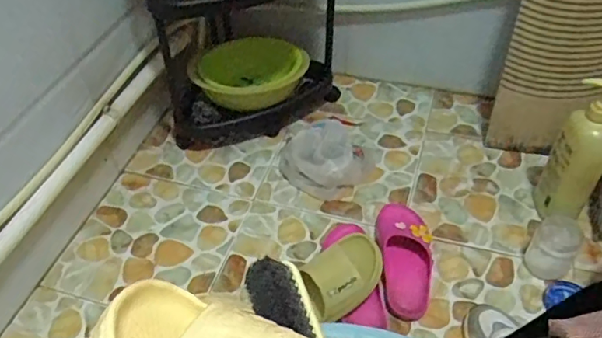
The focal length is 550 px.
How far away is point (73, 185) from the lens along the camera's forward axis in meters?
1.02

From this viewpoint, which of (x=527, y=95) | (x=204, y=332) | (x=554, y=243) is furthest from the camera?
(x=527, y=95)

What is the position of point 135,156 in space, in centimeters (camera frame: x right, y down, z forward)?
(-35.2, -2.6, 116.6)

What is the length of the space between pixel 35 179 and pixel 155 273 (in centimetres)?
25.6

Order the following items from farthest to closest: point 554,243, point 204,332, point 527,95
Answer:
1. point 527,95
2. point 554,243
3. point 204,332

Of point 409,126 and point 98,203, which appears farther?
point 409,126

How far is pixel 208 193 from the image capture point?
1.11 meters

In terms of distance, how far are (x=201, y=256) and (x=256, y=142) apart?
1.037 ft

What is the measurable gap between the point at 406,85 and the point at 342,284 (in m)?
0.60

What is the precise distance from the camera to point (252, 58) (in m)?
1.16

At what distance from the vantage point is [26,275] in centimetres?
96.2

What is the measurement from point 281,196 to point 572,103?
0.58m

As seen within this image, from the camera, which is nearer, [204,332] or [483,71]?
[204,332]

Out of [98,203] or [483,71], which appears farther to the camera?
[483,71]

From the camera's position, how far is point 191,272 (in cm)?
97.4

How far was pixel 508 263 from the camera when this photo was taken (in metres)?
0.96

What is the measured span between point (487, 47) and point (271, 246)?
62.6cm

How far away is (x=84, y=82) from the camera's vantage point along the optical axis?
0.96 metres

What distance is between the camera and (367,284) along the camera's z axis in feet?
2.81

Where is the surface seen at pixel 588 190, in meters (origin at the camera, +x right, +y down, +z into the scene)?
(0.501, 0.039, 0.971)

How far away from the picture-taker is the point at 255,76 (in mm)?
1192

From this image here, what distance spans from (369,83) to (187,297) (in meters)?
1.02

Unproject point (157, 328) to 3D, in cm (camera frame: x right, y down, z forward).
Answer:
(-9.0, 10.0, 33.9)
